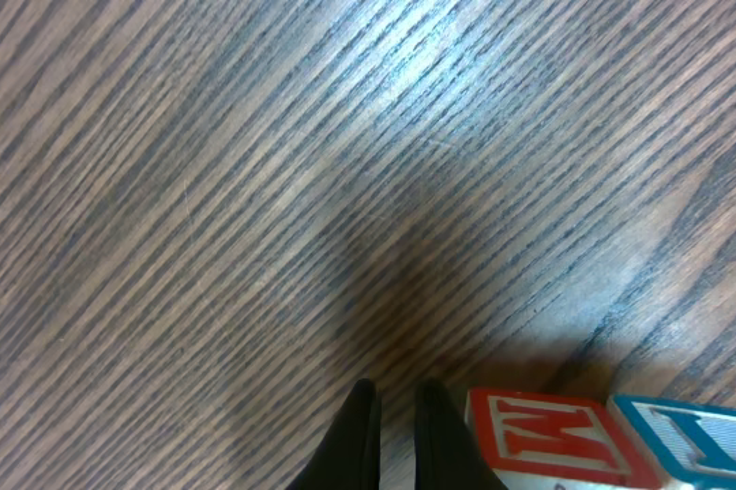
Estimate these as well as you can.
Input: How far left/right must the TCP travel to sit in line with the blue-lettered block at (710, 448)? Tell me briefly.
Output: It comes to 5.9 cm to the right.
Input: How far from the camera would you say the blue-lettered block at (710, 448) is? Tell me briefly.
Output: It's about 8.0 cm away.
